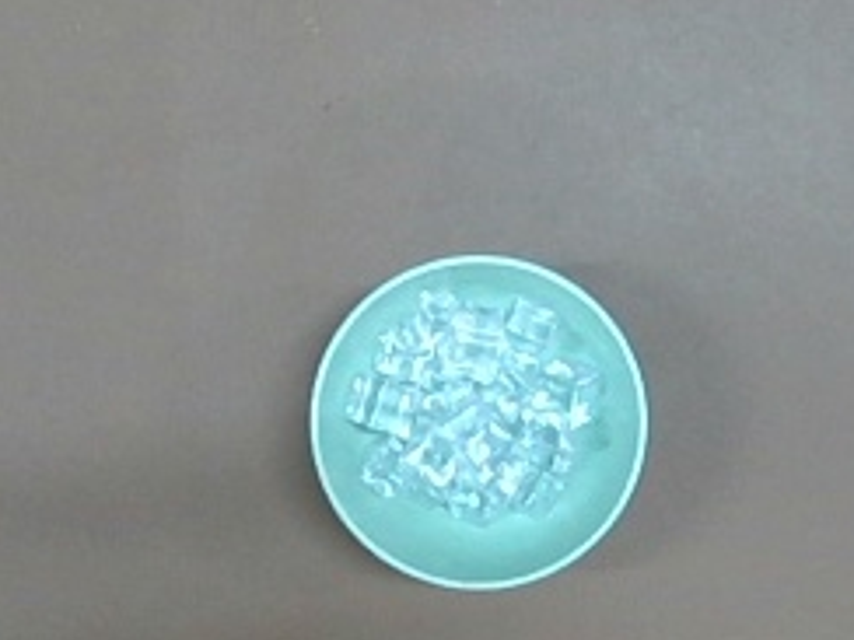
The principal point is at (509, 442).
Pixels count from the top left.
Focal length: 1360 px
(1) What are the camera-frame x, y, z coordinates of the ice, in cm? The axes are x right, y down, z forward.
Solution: (-1.4, -1.3, 57.1)
